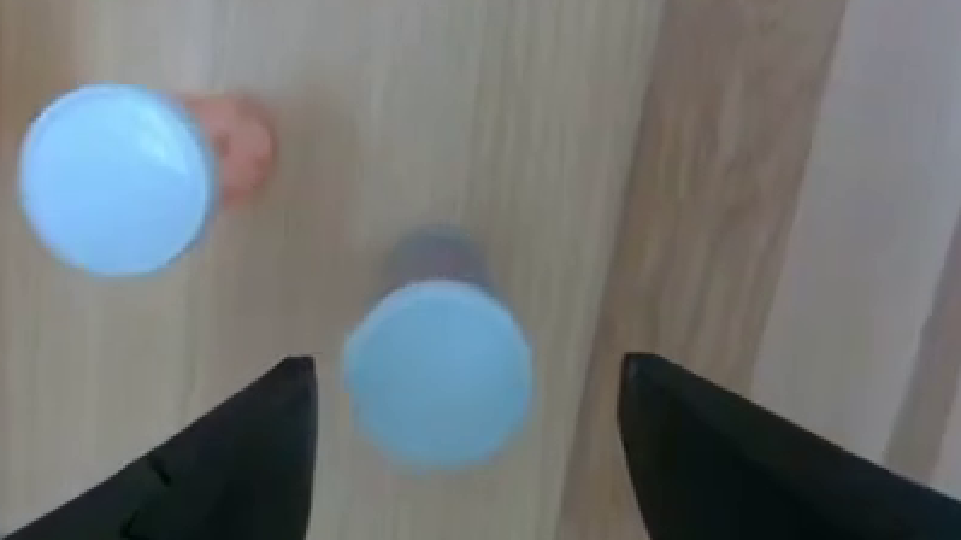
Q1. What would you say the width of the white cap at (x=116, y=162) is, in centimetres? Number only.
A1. 2.7

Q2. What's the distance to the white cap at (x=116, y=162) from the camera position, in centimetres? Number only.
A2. 10.5

